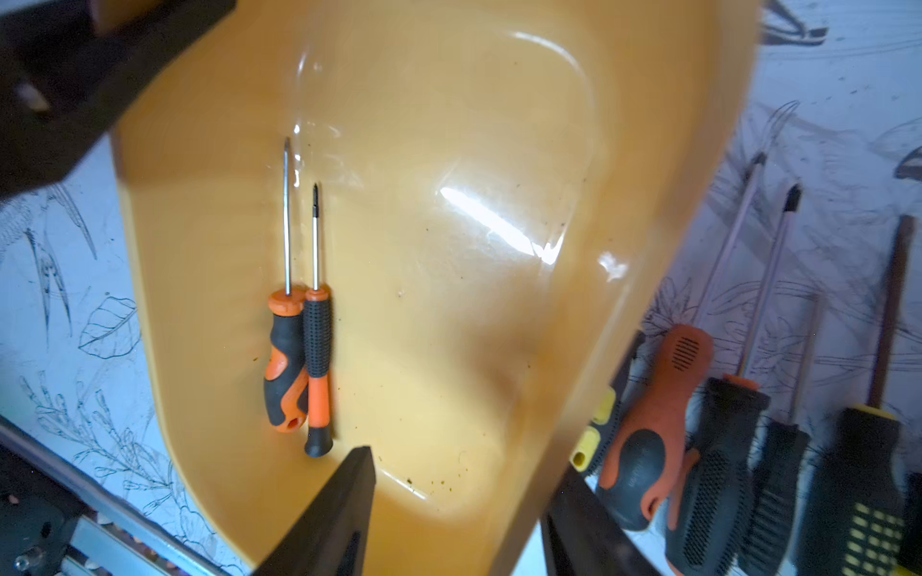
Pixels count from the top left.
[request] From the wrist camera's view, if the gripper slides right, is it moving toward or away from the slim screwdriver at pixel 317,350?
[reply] away from
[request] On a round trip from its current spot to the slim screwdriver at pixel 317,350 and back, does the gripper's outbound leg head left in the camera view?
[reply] yes
